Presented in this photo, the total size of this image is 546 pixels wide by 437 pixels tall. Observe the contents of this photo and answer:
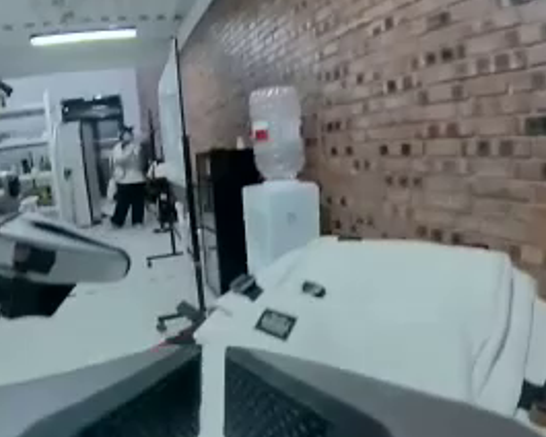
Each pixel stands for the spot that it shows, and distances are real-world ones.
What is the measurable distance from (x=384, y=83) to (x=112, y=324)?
208.1 centimetres

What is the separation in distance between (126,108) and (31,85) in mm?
1511

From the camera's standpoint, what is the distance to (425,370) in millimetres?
219

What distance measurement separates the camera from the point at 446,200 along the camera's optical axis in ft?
3.376

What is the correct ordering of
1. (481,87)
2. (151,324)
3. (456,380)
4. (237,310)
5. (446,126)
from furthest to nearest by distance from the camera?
(151,324) → (446,126) → (481,87) → (237,310) → (456,380)

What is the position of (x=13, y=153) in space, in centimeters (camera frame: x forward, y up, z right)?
(304.9, 80.3, -327.8)

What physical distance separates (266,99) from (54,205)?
3413 millimetres

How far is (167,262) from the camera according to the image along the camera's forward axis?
2.939 m

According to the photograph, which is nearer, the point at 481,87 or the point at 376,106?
the point at 481,87

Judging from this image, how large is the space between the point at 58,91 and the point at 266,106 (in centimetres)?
415.1

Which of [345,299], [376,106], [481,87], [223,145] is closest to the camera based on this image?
[345,299]

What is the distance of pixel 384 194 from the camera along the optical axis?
4.185 ft

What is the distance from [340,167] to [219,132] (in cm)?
167.9

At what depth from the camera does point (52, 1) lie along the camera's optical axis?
2.290m

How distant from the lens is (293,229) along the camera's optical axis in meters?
1.421

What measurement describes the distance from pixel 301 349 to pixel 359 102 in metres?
1.216

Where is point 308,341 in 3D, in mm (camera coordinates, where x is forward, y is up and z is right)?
(296, -118, 36)

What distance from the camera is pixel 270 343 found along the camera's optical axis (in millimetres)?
310

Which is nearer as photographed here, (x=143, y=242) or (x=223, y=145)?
(x=223, y=145)

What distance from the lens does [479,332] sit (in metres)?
0.225

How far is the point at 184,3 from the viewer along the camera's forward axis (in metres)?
3.075

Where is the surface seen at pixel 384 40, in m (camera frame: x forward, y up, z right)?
(1.080, 0.669, 0.447)

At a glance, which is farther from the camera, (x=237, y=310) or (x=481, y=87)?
(x=481, y=87)
